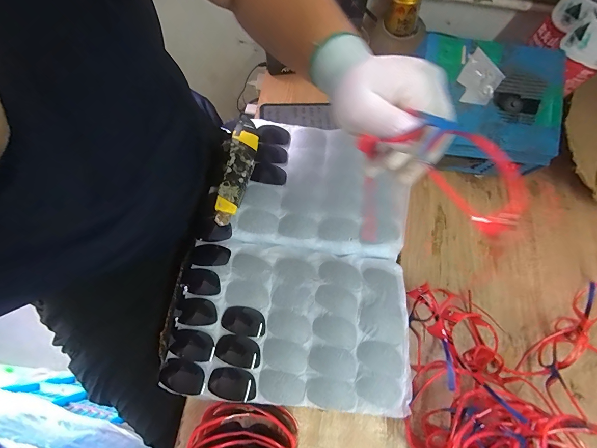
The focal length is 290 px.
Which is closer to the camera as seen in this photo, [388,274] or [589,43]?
[388,274]

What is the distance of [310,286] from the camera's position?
0.365m

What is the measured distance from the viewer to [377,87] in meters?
0.214

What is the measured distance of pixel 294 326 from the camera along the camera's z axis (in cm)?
35.5

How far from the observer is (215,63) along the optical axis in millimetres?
877

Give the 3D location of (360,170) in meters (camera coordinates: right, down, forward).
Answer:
(0.092, -0.080, 0.425)

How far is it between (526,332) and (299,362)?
378mm

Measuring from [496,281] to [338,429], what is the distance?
346mm

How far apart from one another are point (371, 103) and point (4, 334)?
1.618 meters

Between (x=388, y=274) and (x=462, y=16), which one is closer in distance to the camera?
(x=388, y=274)

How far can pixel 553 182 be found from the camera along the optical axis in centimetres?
53.7

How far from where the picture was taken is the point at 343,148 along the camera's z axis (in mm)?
430

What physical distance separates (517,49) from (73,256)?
66.6 cm

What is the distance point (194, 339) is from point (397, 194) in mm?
336

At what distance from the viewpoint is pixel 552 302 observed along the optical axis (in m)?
0.479

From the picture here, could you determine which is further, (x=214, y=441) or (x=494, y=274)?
(x=494, y=274)

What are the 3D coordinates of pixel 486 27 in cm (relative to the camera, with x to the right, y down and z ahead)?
(41.3, -43.0, 62.7)

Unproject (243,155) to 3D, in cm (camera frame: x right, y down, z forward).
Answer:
(-7.8, -9.7, 40.5)

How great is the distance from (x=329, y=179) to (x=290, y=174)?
5.9cm

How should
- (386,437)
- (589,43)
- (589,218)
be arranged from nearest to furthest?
(386,437), (589,43), (589,218)

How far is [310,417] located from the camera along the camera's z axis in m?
0.410

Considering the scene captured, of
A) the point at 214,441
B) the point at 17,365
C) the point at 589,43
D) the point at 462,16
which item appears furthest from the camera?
the point at 17,365

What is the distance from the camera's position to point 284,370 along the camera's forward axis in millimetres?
338
